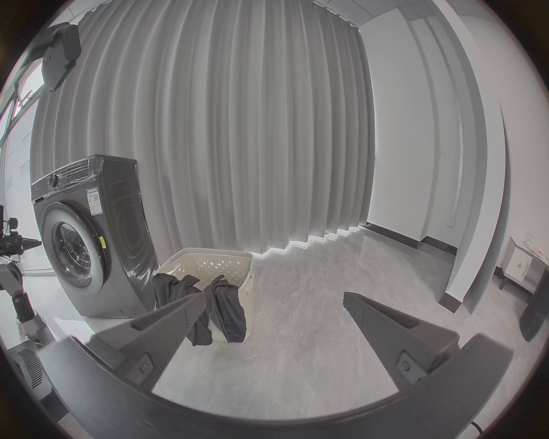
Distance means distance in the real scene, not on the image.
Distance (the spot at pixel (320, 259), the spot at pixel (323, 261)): 4.6 centimeters
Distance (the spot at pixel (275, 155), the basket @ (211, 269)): 89.7 centimeters
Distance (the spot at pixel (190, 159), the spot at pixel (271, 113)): 66.9 centimeters
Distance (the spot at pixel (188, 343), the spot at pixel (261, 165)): 114.0 centimeters
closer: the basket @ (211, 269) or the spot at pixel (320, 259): the basket @ (211, 269)
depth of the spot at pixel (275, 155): 107.6 centimeters
